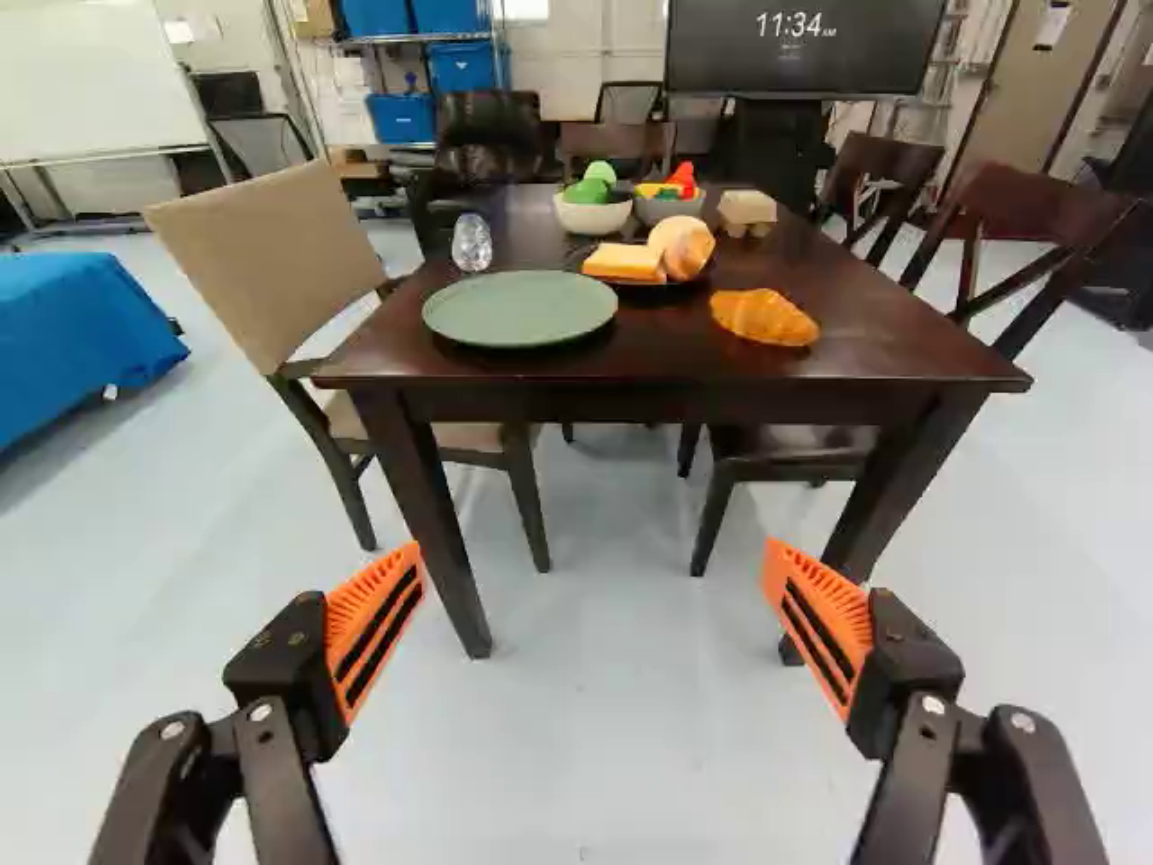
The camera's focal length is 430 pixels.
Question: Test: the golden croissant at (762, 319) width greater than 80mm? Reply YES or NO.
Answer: NO

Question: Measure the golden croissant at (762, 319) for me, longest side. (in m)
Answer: 0.113m

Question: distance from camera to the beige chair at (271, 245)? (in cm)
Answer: 74.9cm

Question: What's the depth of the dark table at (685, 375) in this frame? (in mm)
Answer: 454mm

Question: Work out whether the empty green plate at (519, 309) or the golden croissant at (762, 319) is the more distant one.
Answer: the empty green plate

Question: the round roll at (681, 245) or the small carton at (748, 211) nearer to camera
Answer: the round roll

